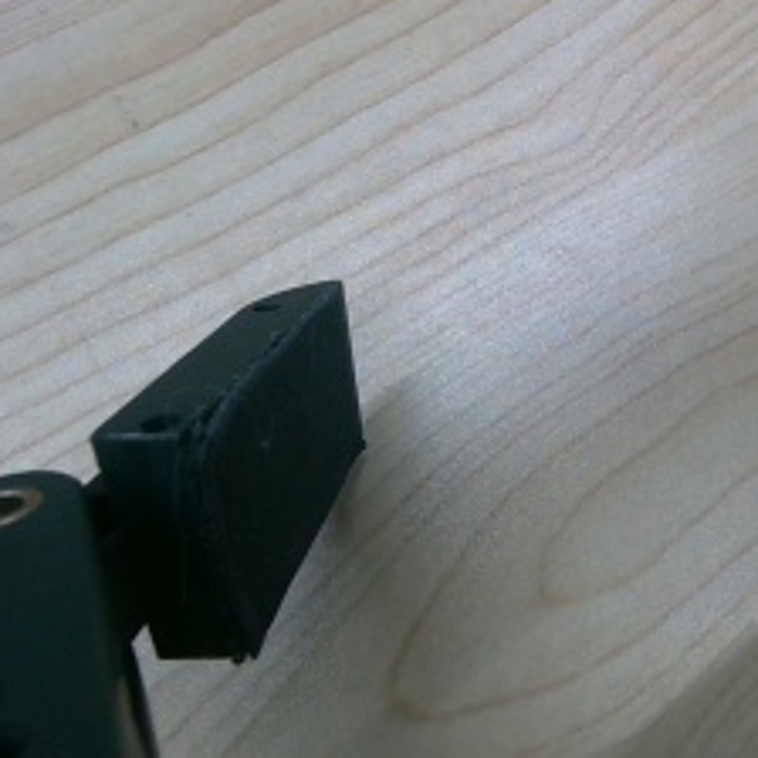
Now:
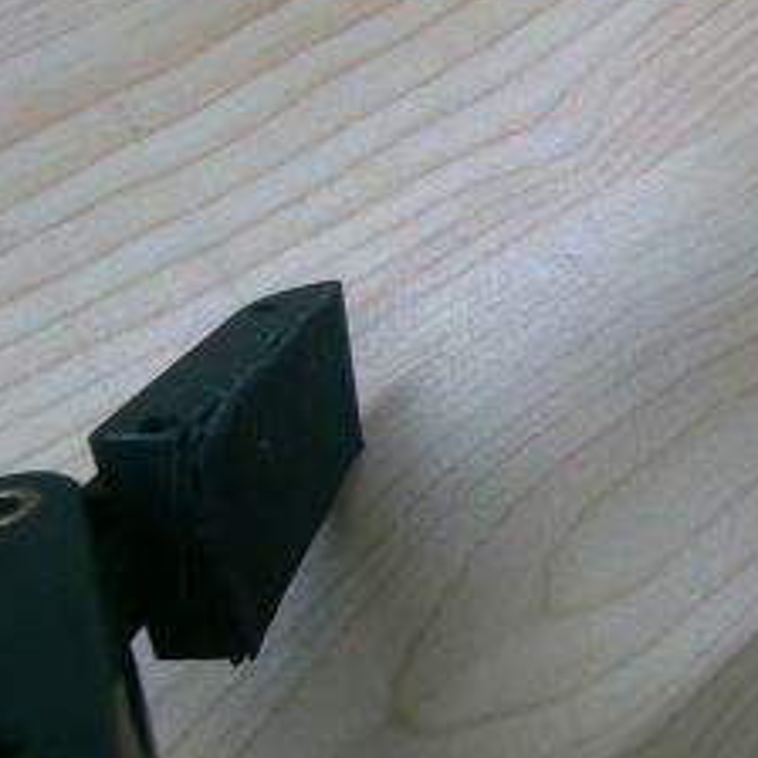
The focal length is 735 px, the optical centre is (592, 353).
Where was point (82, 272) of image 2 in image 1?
[82, 264]
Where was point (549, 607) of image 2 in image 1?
[547, 595]
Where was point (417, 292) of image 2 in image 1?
[416, 284]
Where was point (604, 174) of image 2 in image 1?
[601, 167]
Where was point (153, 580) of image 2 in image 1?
on the gripper
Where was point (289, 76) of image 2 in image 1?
[288, 70]
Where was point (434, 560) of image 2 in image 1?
[432, 548]
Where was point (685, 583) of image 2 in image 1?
[681, 571]
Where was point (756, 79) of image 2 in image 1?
[752, 73]
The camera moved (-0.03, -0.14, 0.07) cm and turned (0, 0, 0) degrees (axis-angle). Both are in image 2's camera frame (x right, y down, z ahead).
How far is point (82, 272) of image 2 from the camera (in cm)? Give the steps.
Match in image 1: (82, 264)
Lens distortion: small
With the camera's turn undone = (82, 264) rotated by (0, 0, 0) degrees = (82, 264)
Shift in y = 264 - 272 = -8 px, too small to triangulate
Depth by eye ≈ 10.8 cm
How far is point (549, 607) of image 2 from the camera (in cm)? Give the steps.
Match in image 1: (547, 595)
Lens distortion: small
With the camera's turn undone = (547, 595) rotated by (0, 0, 0) degrees = (547, 595)
Shift in y = 595 - 607 = -12 px
Pixels from centre = 595 - 353 = 242 px
Depth = (focal length * move down - pixels from centre * move ahead) / shift = (735 * (-0.14) - 242 * 0.07) / (-12) = (-102.9 - 16.94) / (-12) = -119.84 / (-12) = 10.0 cm
